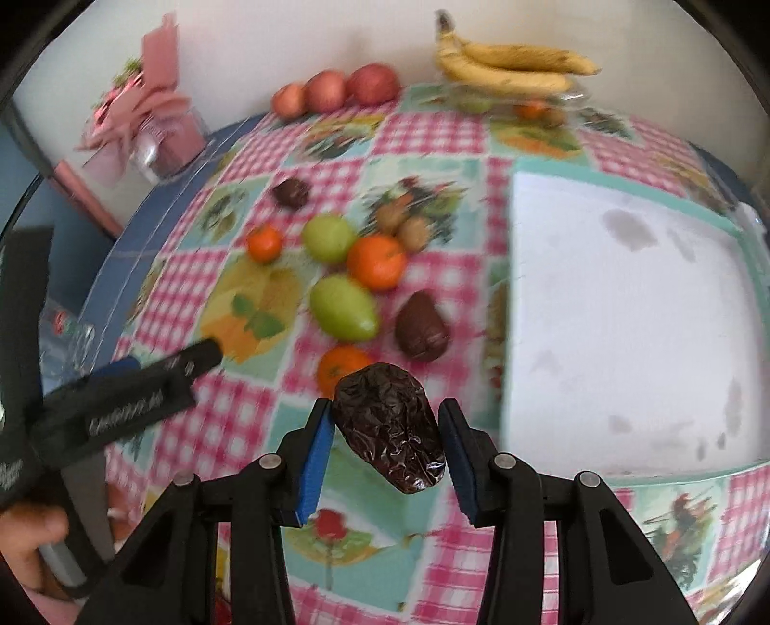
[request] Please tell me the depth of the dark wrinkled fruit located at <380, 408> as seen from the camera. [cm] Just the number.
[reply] 9.9
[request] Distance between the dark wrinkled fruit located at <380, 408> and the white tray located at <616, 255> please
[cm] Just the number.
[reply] 21.6
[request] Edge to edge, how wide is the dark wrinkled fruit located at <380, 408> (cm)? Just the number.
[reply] 3.3
